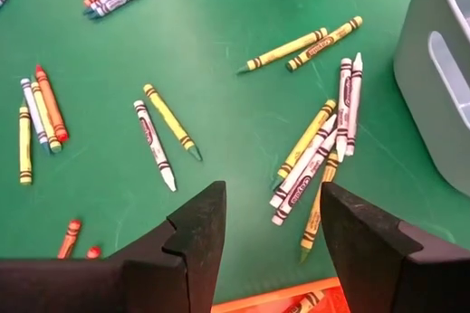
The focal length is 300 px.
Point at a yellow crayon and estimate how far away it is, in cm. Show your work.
Pixel: (339, 33)
Endpoints: (287, 68), (362, 18)
Size in the image = √((362 − 287)² + (68 − 18)²) = 90 px
Physical size ≈ 8.2 cm
Depth = focal length × physical size / size in the image = 300 × 8.2 / 90 = 27.3 cm
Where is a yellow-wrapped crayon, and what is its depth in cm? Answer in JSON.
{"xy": [24, 117], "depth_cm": 28.9}
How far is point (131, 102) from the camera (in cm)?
28.3
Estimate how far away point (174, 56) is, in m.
0.288
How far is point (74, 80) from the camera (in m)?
0.298
